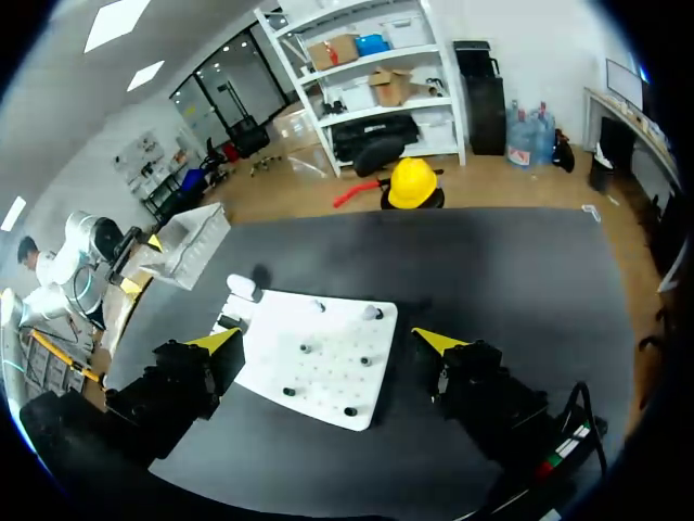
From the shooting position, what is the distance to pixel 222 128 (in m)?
3.64

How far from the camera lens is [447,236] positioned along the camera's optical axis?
1.043 ft

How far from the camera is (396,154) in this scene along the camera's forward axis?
1075 millimetres

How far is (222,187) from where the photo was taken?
133.19 inches

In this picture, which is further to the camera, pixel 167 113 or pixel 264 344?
pixel 167 113

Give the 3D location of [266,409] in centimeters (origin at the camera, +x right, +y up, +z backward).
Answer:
(-8.9, -20.5, -24.0)

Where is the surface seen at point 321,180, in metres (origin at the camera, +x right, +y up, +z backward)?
(-0.126, 0.716, -2.200)

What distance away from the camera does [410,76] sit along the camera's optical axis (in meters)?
1.37

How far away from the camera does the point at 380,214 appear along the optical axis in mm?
405

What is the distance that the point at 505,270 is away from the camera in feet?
0.80

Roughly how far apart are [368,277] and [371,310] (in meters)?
0.06

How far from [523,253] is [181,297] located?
0.70 metres

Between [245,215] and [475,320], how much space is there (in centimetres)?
243.6

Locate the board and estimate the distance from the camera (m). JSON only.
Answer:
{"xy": [325, 375], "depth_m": 0.245}

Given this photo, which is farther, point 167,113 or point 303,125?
point 167,113

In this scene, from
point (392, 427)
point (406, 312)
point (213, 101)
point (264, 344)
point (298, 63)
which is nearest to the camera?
point (392, 427)

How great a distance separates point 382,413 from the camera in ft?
0.65

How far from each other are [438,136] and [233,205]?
240.0 cm
